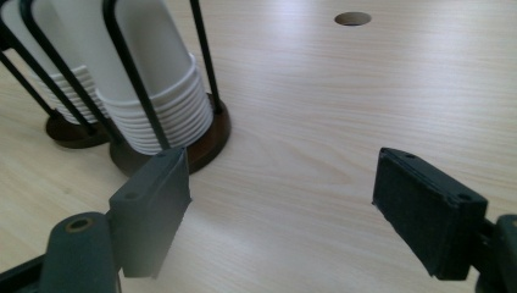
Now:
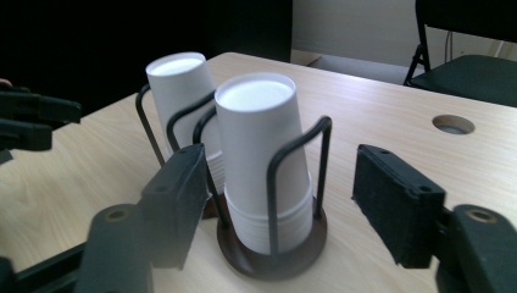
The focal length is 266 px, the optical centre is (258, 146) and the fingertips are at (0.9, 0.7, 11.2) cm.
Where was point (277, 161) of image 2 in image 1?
[109, 3]
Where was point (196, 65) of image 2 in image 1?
out of view
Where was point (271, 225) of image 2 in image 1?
[147, 111]
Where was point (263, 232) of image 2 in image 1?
[146, 124]
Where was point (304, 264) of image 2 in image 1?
[204, 155]
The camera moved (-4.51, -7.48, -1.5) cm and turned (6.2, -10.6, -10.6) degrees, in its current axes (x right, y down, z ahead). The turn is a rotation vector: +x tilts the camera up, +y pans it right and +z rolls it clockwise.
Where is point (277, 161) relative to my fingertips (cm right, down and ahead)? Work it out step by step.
Same point in image 1: (109, 3)
Lens distortion: small
Without the rotation = (109, 3) rotated by (-6.2, 10.6, 10.6) degrees = (196, 29)
Shift in y = 29 - 161 = -132 px
Pixels from centre = 29 - 146 = -117 px
Depth = (focal length * move down - pixels from centre * move ahead) / shift = (266 * (-7.48) - (-117) * (-1.5)) / (-132) = (-1989.68 - 175.5) / (-132) = -2165.18 / (-132) = 16.4 cm
Right of the camera = (x - centre x) * depth / focal length = (277 - 258) * 16.4 / 266 = 1.2 cm
Down from the camera = (y - centre y) * depth / focal length = (161 - 146) * 16.4 / 266 = 0.9 cm
Offset = (right, down, depth) - fingertips = (1.2, 0.9, 16.4) - (0.9, 0.7, 11.2) = (0.3, 0.2, 5.2) cm
Between the fingers? no
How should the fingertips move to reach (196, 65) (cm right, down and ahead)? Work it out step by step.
Same point in image 1: out of view, so can't triangulate
Estimated depth ≈ 22.8 cm
Right of the camera = (x - centre x) * depth / focal length = (196 - 258) * 22.8 / 266 = -5.3 cm
Down from the camera = (y - centre y) * depth / focal length = (65 - 146) * 22.8 / 266 = -6.9 cm
Offset = (right, down, depth) - fingertips = (-5.3, -6.9, 22.8) - (0.9, 0.7, 11.2) = (-6.2, -7.6, 11.6) cm
Between the fingers? no
